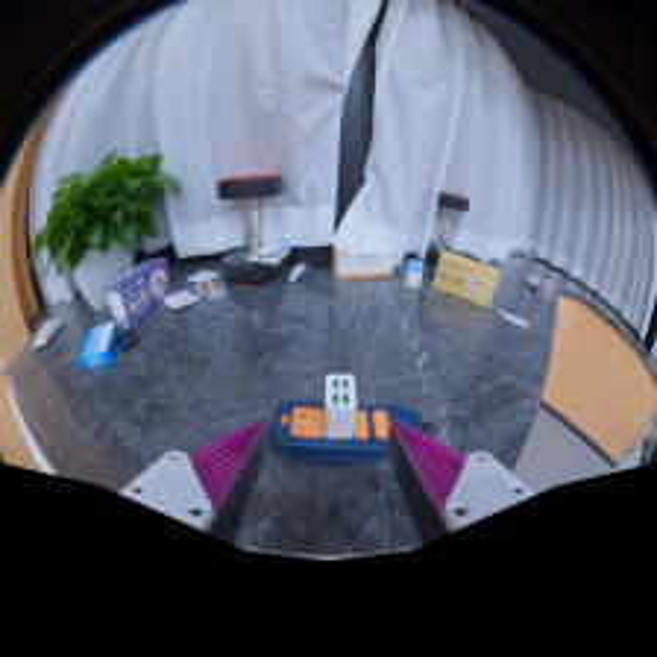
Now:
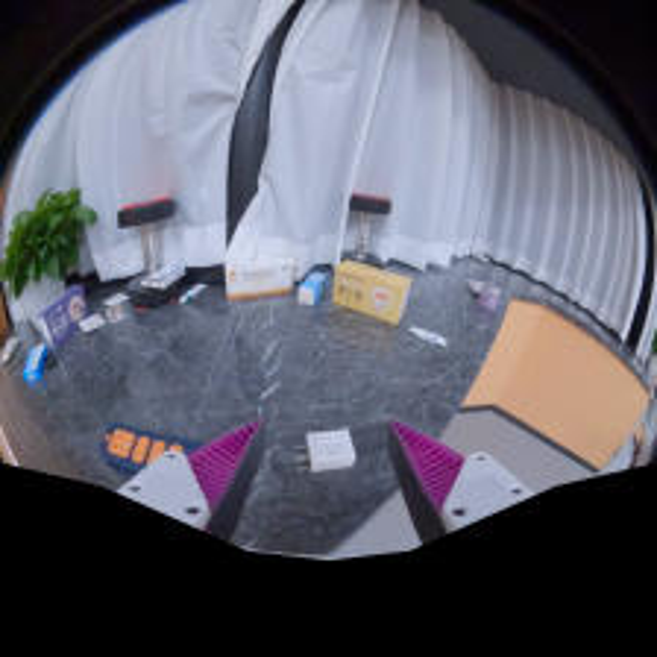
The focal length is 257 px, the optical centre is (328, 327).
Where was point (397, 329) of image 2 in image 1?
[491, 313]
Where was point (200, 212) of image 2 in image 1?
[309, 193]
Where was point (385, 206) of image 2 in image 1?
[466, 204]
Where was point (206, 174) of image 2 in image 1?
[317, 157]
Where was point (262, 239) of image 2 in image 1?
[367, 225]
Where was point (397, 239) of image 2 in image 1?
[467, 233]
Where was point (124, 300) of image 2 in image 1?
[215, 277]
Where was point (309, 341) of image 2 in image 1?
[432, 319]
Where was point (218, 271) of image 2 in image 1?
[326, 252]
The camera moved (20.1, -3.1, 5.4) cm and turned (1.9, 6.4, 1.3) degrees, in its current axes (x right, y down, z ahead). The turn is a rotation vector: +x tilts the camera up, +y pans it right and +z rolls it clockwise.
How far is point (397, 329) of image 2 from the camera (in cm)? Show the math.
Same point in image 1: (491, 313)
Lens distortion: too large to triangulate
Depth ≈ 56.3 cm
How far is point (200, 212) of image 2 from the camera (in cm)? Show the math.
Same point in image 1: (309, 193)
Lens distortion: too large to triangulate
Depth ≈ 54.5 cm
